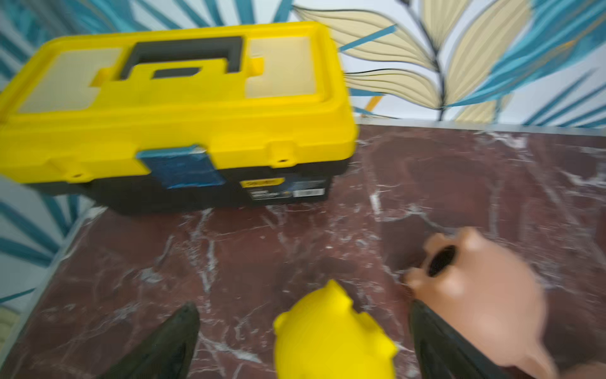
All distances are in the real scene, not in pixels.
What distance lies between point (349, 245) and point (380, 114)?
27.8 cm

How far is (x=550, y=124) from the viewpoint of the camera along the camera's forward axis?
0.435m

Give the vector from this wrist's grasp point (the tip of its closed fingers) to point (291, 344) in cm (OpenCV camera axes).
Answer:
(-0.9, 7.7, 9.0)

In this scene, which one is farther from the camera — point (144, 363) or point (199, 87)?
point (199, 87)

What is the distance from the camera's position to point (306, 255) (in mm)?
307

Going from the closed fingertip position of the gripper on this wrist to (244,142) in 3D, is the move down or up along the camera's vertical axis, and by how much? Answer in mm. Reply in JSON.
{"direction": "up", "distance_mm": 91}

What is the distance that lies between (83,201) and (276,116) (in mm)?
458

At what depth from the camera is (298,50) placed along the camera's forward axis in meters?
0.233

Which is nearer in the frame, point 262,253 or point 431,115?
point 262,253

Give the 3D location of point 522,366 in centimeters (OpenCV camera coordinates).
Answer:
(18.9, 14.3, 18.1)

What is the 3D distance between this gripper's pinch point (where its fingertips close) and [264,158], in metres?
0.146

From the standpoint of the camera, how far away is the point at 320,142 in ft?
0.658

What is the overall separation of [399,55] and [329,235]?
29.9 cm

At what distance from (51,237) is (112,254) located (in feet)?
0.486

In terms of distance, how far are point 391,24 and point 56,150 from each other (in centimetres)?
42.9

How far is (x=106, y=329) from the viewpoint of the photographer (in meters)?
0.270

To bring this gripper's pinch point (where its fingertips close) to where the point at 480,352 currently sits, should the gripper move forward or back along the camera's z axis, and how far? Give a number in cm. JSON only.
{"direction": "back", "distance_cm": 3.0}

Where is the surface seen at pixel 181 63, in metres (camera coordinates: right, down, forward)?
(-0.127, -0.124, 0.224)

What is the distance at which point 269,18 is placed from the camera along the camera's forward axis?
0.323 metres

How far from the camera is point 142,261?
0.307 metres

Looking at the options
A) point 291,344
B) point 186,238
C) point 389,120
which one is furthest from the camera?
point 389,120

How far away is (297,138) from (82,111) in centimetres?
19.5

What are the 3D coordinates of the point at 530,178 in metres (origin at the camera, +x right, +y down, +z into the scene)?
(0.385, -0.016, 0.358)

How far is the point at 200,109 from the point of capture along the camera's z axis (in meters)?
0.189

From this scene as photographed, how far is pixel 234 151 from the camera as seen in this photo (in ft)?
0.656

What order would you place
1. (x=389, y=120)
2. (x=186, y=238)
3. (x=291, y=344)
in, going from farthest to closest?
(x=389, y=120)
(x=186, y=238)
(x=291, y=344)

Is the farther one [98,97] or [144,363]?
[98,97]
